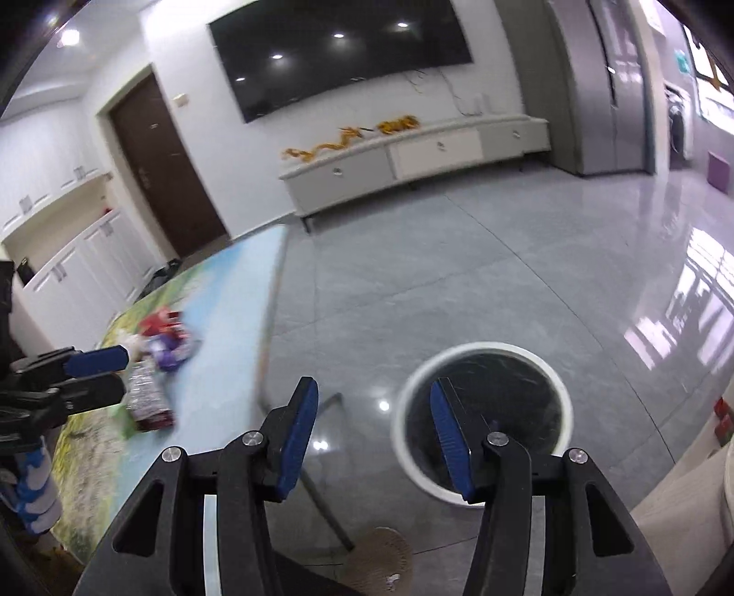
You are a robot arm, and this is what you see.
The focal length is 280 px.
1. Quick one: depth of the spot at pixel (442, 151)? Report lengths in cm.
147.7 centimetres
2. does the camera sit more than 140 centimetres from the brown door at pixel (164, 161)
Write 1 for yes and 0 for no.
1
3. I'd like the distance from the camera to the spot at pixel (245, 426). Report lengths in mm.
190 millimetres
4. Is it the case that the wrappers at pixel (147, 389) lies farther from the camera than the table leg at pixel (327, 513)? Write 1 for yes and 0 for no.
0
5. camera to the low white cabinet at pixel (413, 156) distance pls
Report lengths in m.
1.484 metres
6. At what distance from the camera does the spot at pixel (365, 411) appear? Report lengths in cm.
69.9 centimetres
